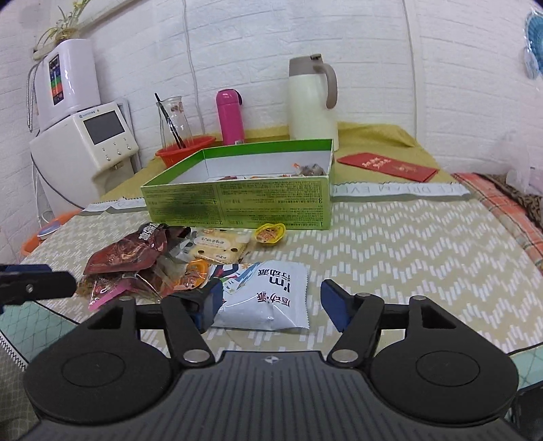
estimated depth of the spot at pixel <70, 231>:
0.426 m
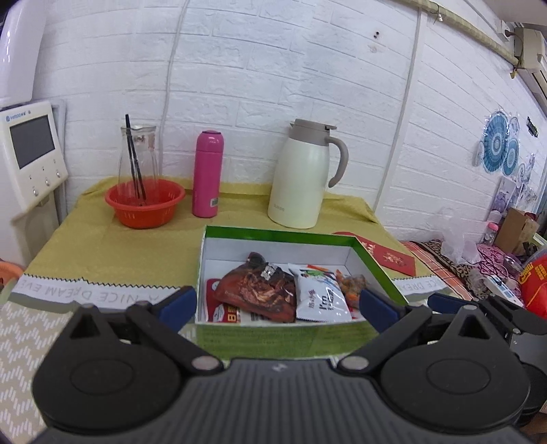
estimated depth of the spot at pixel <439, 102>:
0.692 m
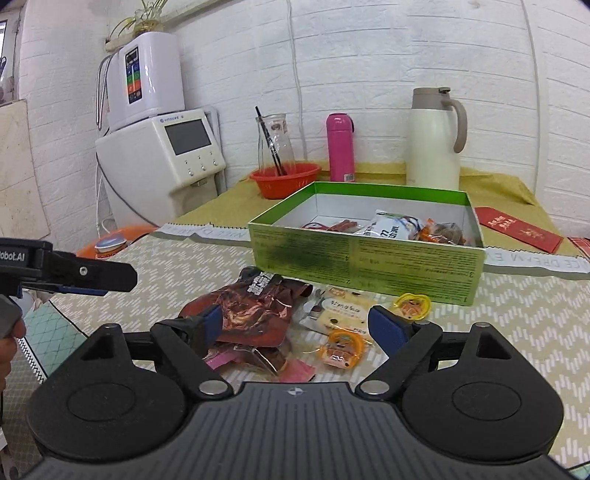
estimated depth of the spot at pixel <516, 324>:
0.207 m
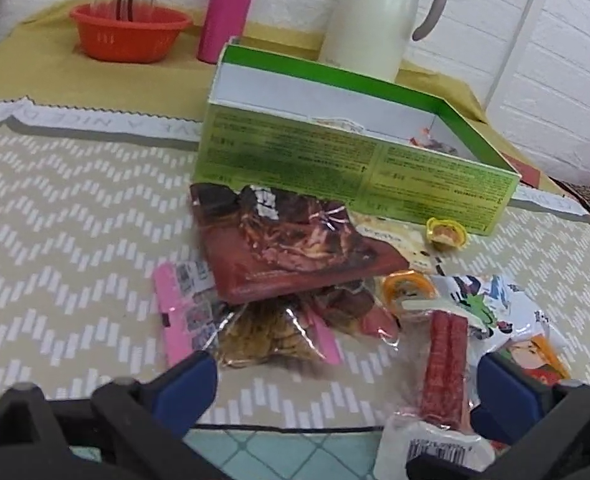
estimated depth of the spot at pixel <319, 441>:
0.203 m
